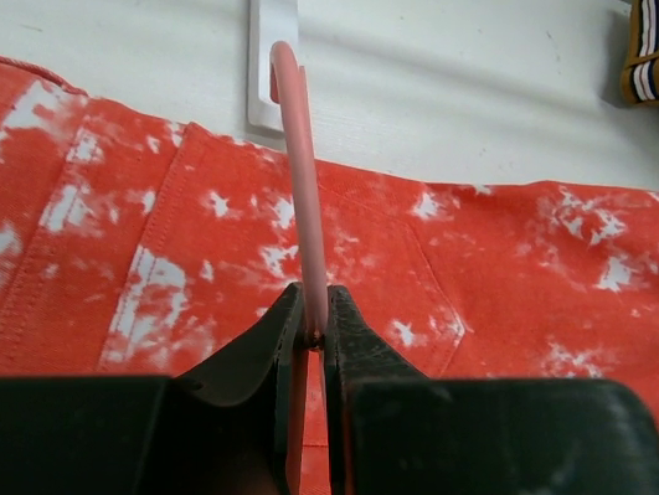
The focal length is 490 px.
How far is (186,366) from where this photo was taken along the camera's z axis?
0.199 m

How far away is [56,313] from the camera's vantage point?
198mm

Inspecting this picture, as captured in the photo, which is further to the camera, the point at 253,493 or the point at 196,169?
the point at 196,169

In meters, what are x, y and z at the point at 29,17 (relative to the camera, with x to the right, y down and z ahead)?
(-0.176, -0.135, 0.281)

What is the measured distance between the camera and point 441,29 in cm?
42.9

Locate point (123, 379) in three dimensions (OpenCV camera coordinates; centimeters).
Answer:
(-1.5, 0.9, 3.5)

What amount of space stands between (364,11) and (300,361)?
1.201ft

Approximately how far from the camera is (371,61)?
377 mm

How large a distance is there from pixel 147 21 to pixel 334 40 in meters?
0.136

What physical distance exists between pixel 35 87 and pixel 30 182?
54 mm

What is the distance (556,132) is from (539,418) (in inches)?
17.84

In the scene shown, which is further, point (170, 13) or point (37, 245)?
point (170, 13)

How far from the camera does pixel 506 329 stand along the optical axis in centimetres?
24.4

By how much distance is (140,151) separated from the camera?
24.4 cm

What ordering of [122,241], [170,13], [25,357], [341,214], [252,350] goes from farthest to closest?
[170,13], [341,214], [122,241], [25,357], [252,350]

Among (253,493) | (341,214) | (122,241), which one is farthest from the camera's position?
(341,214)

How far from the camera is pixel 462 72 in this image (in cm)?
41.3

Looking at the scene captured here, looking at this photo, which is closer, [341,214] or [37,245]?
[37,245]

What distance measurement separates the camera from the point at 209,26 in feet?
1.082

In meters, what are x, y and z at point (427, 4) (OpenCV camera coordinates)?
(0.090, -0.223, 0.438)

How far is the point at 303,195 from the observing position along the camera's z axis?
4.56 inches

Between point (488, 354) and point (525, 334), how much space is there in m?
0.026

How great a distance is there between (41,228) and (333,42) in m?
0.252
